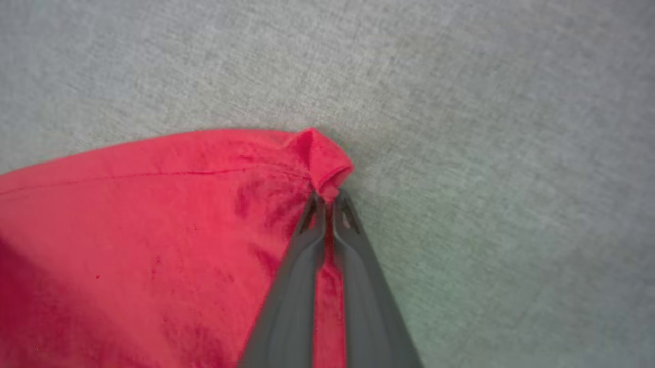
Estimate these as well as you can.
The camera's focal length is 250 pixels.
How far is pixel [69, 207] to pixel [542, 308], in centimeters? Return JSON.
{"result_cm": 21.0}
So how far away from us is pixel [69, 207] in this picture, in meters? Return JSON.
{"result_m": 0.113}
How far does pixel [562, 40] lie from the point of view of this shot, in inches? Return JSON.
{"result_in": 3.2}
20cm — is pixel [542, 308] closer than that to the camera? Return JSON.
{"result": true}
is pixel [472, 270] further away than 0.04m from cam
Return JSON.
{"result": true}
